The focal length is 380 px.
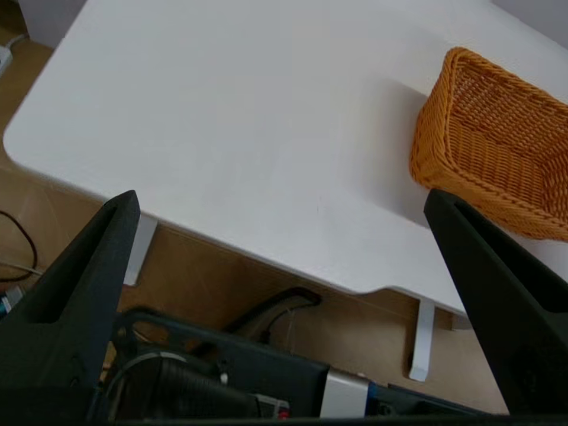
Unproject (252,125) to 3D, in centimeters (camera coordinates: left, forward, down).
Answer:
(3.7, 44.3, -10.2)

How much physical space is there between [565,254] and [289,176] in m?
0.45

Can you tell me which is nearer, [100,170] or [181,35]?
[100,170]

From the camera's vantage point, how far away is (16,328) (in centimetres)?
6.7

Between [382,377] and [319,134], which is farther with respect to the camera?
[382,377]

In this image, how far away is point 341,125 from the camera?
49.5 centimetres

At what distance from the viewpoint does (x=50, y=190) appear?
988 millimetres

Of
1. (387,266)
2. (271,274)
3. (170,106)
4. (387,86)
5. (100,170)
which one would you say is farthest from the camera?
(271,274)

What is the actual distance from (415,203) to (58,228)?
0.90m

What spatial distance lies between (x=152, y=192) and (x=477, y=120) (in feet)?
1.51

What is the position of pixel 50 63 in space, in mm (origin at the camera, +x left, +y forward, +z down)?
(233, 366, -150)

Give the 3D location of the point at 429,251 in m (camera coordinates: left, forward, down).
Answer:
(-0.182, 0.492, 0.049)

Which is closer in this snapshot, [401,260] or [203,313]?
[401,260]

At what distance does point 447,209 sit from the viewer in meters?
0.12

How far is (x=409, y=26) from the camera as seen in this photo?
0.60 metres

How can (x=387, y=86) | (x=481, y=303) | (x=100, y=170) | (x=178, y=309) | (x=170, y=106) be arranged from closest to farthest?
(x=481, y=303)
(x=100, y=170)
(x=170, y=106)
(x=387, y=86)
(x=178, y=309)

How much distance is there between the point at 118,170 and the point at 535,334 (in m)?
0.36

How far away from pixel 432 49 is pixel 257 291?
2.534 feet

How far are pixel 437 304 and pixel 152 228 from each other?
78.1 cm

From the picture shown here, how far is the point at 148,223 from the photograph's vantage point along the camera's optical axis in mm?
1035

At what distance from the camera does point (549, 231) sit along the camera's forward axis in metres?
0.48

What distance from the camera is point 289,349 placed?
110.9 centimetres

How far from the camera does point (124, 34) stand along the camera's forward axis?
0.41m
